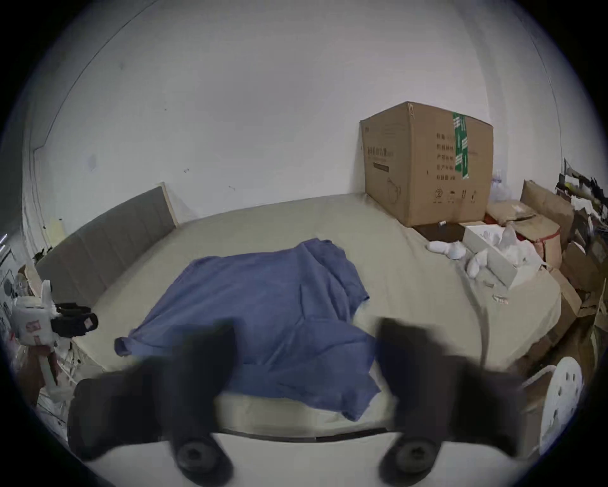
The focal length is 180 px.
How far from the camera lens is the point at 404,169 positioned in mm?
616

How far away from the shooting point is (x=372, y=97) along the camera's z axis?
875 mm

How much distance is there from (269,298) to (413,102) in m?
0.80

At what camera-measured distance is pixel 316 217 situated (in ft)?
2.88

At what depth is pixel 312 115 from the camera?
3.140ft

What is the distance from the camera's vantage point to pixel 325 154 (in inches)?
42.92

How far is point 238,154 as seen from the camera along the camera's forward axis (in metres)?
1.07

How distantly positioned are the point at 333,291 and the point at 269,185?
0.99 meters

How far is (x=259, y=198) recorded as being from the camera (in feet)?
4.02

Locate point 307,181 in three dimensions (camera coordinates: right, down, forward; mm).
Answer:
(25, -423, 1177)

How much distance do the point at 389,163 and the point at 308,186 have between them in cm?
58.8

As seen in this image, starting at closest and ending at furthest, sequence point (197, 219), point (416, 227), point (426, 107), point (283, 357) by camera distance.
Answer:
point (283, 357) → point (426, 107) → point (416, 227) → point (197, 219)

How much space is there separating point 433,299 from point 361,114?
114.9cm

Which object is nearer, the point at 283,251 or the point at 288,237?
the point at 283,251

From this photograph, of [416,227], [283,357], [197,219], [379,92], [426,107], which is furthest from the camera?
[197,219]

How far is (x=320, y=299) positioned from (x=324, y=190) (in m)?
0.97

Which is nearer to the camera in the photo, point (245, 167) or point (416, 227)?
point (416, 227)

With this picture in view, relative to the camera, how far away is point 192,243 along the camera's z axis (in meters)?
0.84

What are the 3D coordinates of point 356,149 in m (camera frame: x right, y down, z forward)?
(0.349, -0.632, 1.070)

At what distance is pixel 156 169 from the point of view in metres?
1.05

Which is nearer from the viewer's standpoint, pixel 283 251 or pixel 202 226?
pixel 283 251

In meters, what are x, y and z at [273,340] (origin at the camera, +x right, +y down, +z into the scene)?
(-0.058, 0.183, 0.307)

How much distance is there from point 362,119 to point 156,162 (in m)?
1.57
